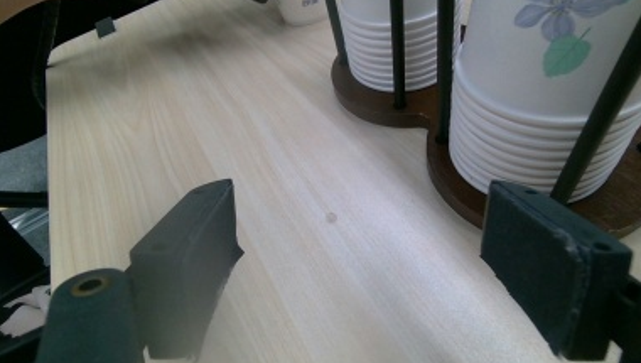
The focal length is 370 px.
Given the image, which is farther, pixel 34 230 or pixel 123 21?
pixel 34 230

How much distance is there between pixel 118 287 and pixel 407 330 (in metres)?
0.123

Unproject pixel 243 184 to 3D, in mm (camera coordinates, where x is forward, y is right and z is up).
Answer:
(224, -47, -2)

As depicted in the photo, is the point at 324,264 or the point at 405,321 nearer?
the point at 405,321

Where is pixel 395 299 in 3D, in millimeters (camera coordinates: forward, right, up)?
(161, 33, -52)

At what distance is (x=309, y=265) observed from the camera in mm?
181

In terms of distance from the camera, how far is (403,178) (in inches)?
7.90

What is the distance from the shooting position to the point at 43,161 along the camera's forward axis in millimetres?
1435

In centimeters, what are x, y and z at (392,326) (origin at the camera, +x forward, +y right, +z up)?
(15.5, 3.0, -6.1)

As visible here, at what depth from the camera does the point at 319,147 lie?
0.752 ft

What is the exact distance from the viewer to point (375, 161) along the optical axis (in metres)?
0.213

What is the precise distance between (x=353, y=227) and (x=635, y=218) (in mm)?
120

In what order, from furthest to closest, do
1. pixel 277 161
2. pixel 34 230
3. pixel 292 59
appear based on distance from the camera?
1. pixel 34 230
2. pixel 292 59
3. pixel 277 161

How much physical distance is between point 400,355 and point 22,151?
1.858 metres

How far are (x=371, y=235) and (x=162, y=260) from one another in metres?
0.130

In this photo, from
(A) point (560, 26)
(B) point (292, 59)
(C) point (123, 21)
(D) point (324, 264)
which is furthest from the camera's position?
(C) point (123, 21)

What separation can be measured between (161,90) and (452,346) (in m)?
0.292

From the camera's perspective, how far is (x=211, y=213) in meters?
0.082

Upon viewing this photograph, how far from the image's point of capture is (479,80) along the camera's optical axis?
13.7 centimetres

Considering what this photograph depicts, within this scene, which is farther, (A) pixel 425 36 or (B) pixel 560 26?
(A) pixel 425 36

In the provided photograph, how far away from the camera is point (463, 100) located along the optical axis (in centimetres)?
15.2

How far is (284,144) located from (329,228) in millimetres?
74

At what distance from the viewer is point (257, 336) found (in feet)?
0.541
